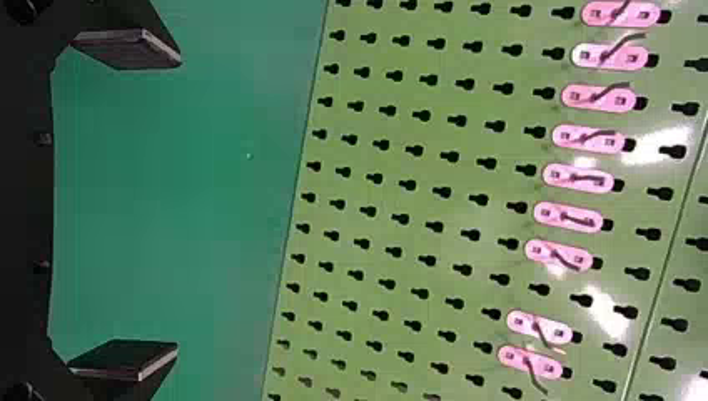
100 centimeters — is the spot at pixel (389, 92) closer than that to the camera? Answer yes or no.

yes

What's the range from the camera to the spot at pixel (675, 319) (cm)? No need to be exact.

It's roughly 45 centimeters from the lens.

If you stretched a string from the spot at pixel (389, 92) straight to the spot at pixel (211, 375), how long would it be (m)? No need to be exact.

Straight line: 0.47 meters.

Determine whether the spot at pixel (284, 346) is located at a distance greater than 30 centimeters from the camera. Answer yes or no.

yes

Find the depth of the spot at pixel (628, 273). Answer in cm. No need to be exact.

The depth is 46 centimeters.

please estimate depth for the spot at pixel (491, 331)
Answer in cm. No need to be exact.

Roughly 52 centimeters from the viewpoint.

